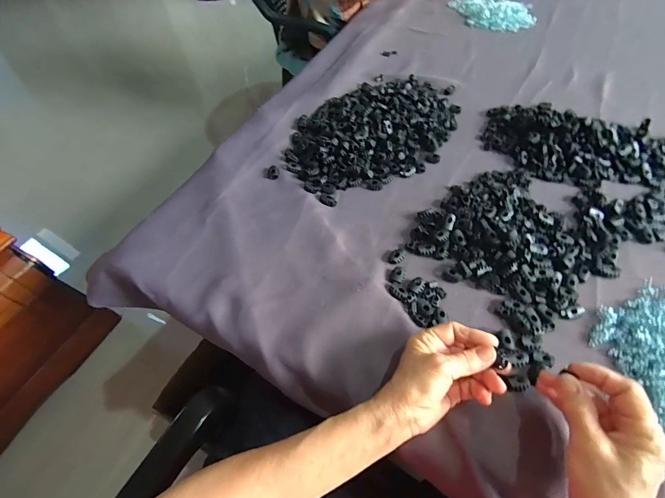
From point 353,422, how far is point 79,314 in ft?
3.016

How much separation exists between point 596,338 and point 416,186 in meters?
0.287

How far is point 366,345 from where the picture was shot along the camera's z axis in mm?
374

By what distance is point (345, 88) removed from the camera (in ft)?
2.214

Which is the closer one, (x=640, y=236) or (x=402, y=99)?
(x=640, y=236)

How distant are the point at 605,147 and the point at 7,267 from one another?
1108 mm

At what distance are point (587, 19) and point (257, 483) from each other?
110.9 cm

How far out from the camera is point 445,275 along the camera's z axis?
42.0 cm

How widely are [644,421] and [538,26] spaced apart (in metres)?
0.864

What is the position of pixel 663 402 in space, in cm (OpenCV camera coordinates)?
(31.2, 14.5, 31.9)

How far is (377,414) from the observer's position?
0.291m

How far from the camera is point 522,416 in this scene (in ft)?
1.067

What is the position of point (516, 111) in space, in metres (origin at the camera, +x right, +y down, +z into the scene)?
(0.311, -0.233, 0.568)

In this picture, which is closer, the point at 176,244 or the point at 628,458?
the point at 628,458

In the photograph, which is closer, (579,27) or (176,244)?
(176,244)

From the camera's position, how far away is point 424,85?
0.651 m

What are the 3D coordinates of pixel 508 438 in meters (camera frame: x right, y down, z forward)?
(0.162, 0.174, 0.316)

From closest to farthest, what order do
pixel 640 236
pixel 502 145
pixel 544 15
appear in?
pixel 640 236
pixel 502 145
pixel 544 15

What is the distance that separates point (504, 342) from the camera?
0.364 m

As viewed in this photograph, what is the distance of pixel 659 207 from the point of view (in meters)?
0.452

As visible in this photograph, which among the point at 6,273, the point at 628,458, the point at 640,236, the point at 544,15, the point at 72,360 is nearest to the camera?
the point at 628,458

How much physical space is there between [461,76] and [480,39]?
16.4cm

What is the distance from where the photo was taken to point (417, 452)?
13.39 inches
